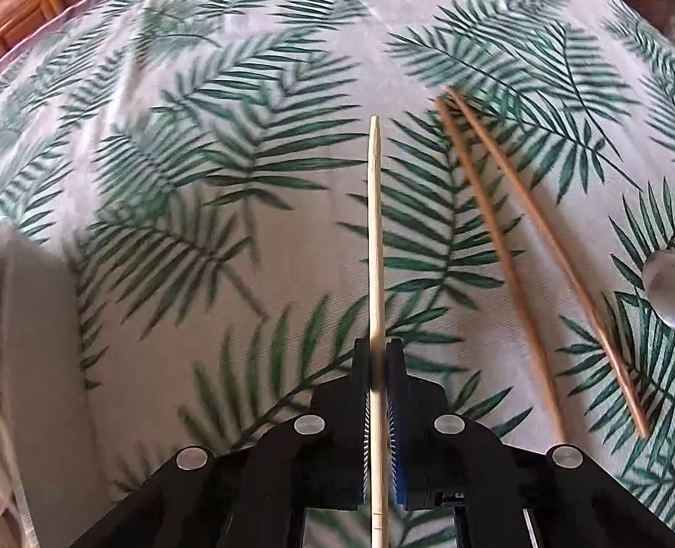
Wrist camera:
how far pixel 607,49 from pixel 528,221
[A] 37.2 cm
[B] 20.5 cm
B
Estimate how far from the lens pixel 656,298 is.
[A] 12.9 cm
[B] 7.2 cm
A
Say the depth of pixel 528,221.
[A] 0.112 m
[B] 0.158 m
B
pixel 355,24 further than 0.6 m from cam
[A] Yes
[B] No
B
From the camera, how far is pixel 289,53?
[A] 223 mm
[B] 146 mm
A
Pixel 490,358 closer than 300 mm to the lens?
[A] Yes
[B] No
A
